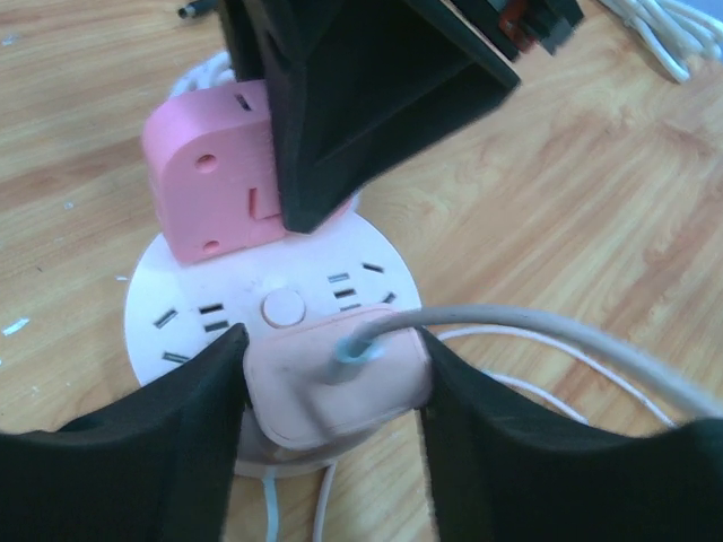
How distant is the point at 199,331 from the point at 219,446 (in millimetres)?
51

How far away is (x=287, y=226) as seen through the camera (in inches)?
6.09

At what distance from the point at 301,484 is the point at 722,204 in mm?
337

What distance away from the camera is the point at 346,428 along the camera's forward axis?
0.111 metres

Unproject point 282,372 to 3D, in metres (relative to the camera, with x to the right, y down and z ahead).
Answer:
(-0.018, 0.024, 0.113)

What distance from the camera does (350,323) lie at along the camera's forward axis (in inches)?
4.79

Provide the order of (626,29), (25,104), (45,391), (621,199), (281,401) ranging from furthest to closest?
(626,29) > (621,199) > (25,104) > (45,391) > (281,401)

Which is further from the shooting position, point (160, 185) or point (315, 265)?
point (315, 265)

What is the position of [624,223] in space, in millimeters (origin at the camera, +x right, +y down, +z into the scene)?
(155, -28, 296)

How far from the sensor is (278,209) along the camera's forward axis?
6.12 inches

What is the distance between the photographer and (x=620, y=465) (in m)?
0.045

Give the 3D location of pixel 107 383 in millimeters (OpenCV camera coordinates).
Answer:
(-87, 39, 161)

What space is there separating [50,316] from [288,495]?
0.343 ft

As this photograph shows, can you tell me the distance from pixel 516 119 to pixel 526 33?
0.710ft

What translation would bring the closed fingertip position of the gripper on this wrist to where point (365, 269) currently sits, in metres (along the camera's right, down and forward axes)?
(0.010, -0.021, 0.029)

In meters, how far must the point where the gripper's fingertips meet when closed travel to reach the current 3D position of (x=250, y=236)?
0.044

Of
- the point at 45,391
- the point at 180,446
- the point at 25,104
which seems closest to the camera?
the point at 180,446

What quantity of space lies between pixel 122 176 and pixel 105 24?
0.104m

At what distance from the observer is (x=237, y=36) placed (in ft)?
0.400

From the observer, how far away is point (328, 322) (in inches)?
4.77

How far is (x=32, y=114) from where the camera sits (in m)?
0.207

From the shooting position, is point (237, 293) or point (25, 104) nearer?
point (237, 293)

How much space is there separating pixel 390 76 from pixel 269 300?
3.14 inches

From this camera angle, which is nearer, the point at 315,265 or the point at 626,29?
the point at 315,265

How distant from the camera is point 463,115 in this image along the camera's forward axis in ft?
0.435

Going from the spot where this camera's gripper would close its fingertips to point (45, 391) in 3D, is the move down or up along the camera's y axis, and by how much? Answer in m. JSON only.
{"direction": "down", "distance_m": 0.020}

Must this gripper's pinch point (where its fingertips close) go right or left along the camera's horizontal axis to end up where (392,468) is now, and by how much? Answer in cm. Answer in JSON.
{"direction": "right", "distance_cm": 2.0}
